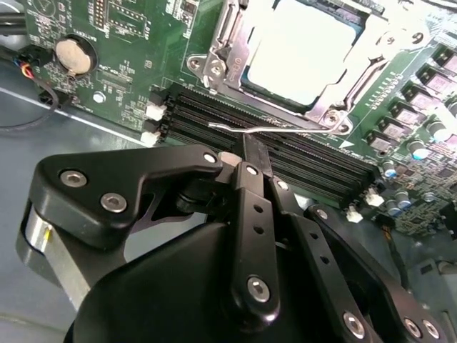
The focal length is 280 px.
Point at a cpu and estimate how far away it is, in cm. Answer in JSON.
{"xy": [303, 51], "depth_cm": 13.9}
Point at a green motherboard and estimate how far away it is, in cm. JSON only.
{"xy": [128, 43], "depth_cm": 15.8}
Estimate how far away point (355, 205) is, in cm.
19.6
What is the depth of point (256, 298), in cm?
6.1
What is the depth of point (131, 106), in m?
0.187
